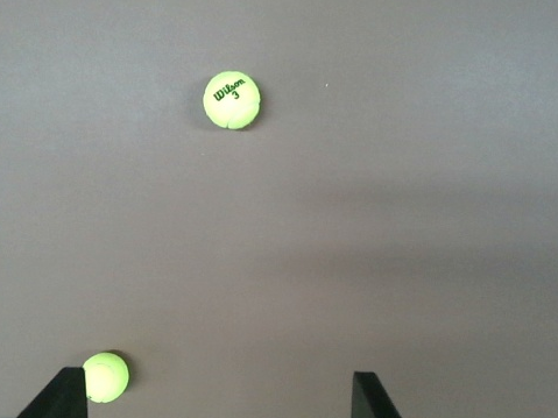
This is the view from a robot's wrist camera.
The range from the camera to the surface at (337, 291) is 63.8 cm.
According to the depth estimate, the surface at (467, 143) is 61.2 cm from the camera.
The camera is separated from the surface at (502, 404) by 68.1 cm.
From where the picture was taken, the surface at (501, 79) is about 60.1 cm away.
